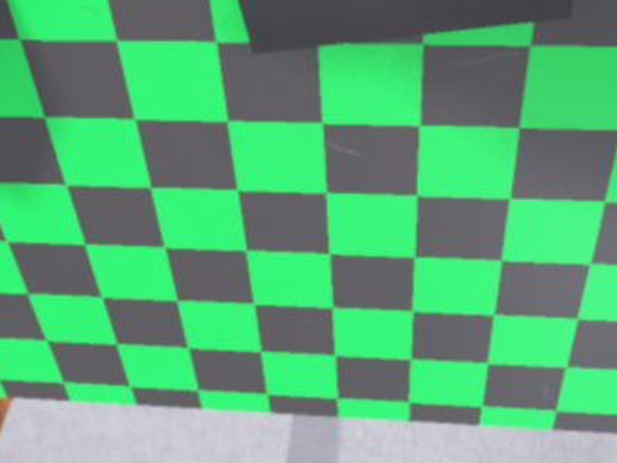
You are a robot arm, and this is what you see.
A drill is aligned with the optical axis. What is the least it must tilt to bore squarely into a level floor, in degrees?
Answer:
47
